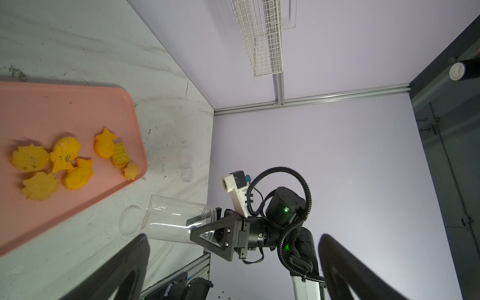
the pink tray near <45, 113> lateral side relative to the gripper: Left.
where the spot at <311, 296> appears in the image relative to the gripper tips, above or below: Below.
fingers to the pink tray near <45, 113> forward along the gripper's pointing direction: 22.1 cm.
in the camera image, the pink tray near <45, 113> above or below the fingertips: Above.
